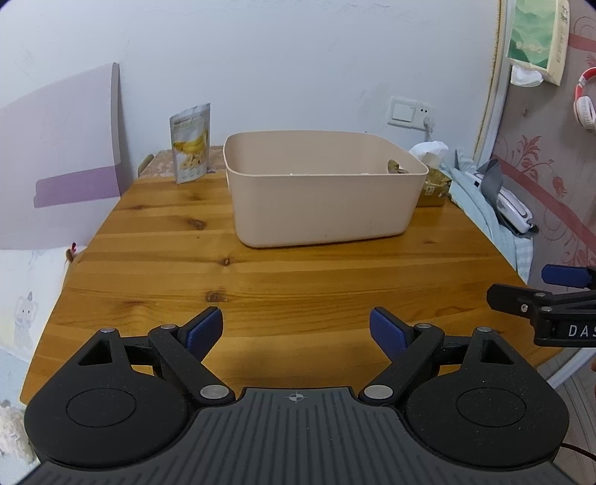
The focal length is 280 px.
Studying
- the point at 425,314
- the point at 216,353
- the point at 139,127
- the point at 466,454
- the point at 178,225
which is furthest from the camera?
the point at 139,127

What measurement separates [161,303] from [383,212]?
1.034ft

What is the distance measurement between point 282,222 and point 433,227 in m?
0.291

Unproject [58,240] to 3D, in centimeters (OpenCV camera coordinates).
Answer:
(-78.5, -1.3, 66.7)

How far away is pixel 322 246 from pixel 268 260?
0.269 ft

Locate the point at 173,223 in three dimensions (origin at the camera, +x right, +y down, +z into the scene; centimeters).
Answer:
(-20.2, -3.5, 42.7)

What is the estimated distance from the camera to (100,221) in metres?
0.672

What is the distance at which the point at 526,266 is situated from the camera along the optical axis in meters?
0.559

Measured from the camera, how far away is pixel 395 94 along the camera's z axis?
0.697 metres

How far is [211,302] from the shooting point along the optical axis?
12.12 inches

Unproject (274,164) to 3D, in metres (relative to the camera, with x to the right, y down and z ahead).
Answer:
(-0.040, -0.146, 0.490)

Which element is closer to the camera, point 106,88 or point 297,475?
point 297,475

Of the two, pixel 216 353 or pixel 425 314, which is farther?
pixel 425 314

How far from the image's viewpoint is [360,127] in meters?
0.753

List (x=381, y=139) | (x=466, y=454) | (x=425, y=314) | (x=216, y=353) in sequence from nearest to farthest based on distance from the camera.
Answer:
(x=466, y=454)
(x=216, y=353)
(x=425, y=314)
(x=381, y=139)

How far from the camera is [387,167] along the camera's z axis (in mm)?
489

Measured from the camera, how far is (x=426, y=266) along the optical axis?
380mm

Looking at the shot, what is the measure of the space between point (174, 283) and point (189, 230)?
0.373ft

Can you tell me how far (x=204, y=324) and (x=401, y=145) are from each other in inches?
33.71

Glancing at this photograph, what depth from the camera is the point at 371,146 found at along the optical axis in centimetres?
49.8

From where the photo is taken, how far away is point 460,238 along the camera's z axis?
44.6 cm

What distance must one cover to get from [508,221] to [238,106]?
78.8 cm

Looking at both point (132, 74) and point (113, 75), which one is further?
point (132, 74)
